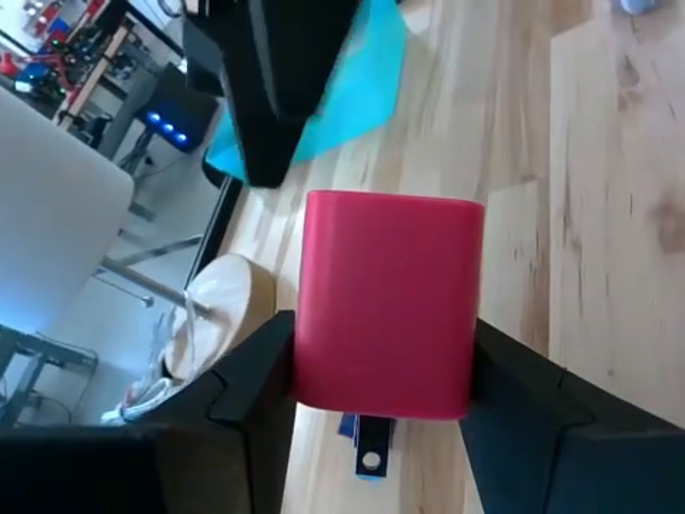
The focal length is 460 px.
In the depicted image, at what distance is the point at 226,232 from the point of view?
0.607 meters

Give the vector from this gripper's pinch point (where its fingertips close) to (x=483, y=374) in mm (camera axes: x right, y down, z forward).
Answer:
(19, 1, -26)

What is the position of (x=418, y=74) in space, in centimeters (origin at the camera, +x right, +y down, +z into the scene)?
(8.0, -19.1, 48.7)

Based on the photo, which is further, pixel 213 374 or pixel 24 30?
pixel 24 30

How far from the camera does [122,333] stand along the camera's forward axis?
9.701 ft

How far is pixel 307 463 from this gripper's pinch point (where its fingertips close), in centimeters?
26.3

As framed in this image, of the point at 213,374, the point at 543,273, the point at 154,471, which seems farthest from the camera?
the point at 543,273

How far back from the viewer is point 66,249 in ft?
1.044

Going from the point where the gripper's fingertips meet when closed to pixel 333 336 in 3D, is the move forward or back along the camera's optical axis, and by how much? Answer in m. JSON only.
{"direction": "back", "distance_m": 0.033}

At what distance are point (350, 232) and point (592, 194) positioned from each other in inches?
10.56

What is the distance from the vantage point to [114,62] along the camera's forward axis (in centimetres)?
353.1

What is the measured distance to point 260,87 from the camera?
163 millimetres

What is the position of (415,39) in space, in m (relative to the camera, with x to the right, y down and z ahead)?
(0.083, -0.247, 0.528)

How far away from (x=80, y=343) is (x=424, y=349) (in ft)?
12.650

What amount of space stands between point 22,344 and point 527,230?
139.59 inches

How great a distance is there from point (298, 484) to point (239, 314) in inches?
6.34

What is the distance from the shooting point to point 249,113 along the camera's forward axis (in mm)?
157

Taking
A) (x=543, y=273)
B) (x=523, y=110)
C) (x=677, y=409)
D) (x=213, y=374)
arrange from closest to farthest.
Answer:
1. (x=213, y=374)
2. (x=677, y=409)
3. (x=543, y=273)
4. (x=523, y=110)

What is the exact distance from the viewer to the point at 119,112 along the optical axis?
3.471 meters

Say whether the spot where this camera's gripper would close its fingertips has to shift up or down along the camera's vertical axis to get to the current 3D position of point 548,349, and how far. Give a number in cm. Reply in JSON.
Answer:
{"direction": "down", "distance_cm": 3.2}

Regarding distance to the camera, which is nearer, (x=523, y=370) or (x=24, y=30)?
(x=523, y=370)

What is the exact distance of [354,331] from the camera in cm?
7.6

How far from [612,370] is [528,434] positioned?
0.666 ft

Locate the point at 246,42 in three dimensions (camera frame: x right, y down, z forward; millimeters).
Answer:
(-36, -79, 169)

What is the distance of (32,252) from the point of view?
1.014 feet

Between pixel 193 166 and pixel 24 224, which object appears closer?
pixel 24 224

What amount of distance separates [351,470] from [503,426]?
0.259 metres
